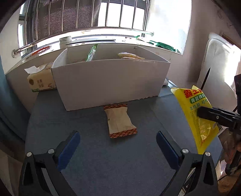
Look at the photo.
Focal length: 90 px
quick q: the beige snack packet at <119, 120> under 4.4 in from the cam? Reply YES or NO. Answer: NO
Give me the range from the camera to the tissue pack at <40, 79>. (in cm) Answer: 22.6 cm
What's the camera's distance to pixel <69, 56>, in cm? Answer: 28.0 cm
